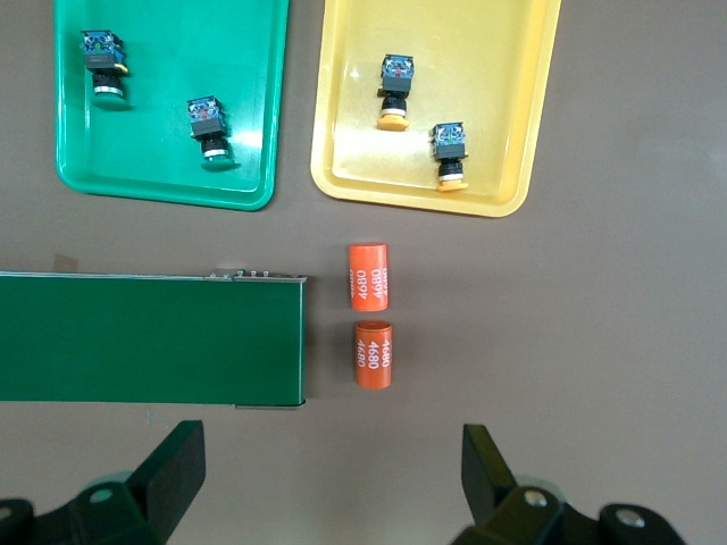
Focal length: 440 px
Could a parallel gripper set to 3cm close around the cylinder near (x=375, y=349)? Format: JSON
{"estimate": false}

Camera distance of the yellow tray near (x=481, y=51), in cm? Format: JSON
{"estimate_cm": 52.8}

